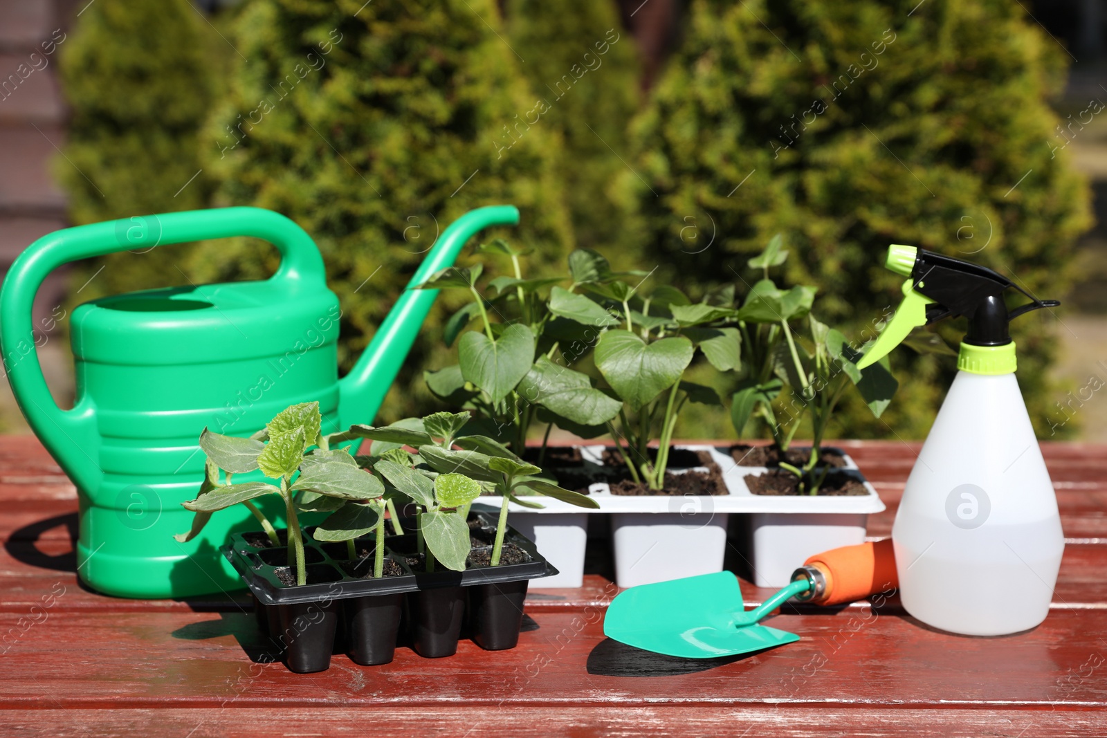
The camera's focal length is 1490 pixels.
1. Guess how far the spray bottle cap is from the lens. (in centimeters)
97.8 cm
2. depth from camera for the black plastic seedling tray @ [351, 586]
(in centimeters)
92.1 cm
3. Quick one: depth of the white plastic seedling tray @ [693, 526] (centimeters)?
105.9 cm
